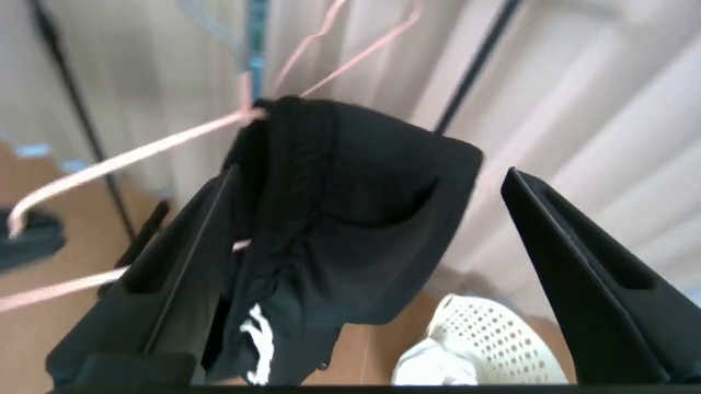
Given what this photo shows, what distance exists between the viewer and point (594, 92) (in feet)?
2.312

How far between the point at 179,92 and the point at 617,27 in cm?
99.1

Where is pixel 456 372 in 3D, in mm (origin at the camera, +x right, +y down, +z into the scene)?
(293, 468, 932)

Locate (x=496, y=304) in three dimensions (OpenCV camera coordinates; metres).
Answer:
(0.462, 0.331, 1.077)

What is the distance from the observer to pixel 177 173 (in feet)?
3.875

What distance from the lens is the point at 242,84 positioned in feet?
2.864

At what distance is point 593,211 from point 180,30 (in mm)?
1131

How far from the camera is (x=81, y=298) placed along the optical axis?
110.5 cm

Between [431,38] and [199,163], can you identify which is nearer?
[431,38]

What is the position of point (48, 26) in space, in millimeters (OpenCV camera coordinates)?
(-544, -312, 638)

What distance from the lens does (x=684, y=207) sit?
84.8 cm

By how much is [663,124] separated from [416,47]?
53.2 centimetres

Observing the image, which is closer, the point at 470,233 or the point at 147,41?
the point at 147,41

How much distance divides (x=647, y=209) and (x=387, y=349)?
885 millimetres

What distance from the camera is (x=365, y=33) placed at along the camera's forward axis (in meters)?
0.739

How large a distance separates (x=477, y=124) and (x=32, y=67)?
1270mm

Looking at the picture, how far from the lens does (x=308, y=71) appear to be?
83.8 cm

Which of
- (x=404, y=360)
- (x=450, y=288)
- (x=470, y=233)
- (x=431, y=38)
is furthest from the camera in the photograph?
(x=450, y=288)

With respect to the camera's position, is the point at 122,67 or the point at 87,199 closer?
the point at 122,67

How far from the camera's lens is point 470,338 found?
3.856ft

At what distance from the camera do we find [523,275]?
1.218 meters

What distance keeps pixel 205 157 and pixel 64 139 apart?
573 mm

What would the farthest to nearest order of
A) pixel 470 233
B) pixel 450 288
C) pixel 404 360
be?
1. pixel 450 288
2. pixel 470 233
3. pixel 404 360
